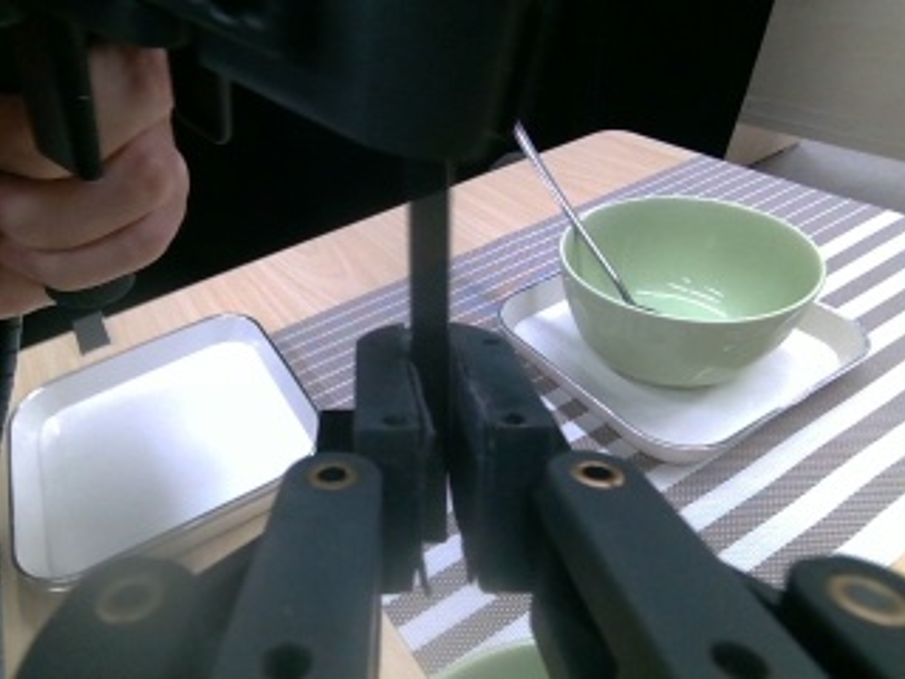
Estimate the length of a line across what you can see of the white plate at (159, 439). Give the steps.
Real size: about 15.2 cm
Edge pixels: (12, 507), (300, 389)
Apparent size = sqrt((300 - 12)^2 + (507 - 389)^2) = 311 px
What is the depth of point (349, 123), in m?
0.070
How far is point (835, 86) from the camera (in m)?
1.357
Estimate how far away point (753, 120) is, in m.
1.548
